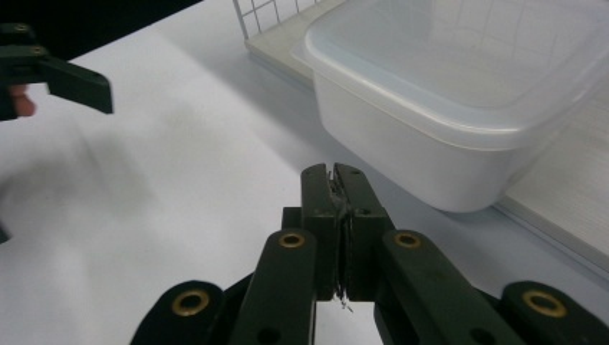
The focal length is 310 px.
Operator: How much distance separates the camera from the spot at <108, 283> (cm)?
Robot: 18.2 centimeters
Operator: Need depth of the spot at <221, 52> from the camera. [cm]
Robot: 32.4 centimeters
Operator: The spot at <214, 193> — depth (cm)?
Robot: 21.2 centimeters
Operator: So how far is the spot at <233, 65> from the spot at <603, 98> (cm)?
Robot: 28.3 centimeters
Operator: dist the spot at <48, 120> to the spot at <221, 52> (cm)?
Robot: 17.6 centimeters
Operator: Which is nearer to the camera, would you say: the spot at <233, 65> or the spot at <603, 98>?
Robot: The spot at <603, 98>
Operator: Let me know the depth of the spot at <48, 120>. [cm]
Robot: 29.2 centimeters
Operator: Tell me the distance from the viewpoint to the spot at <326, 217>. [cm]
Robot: 7.4 centimeters
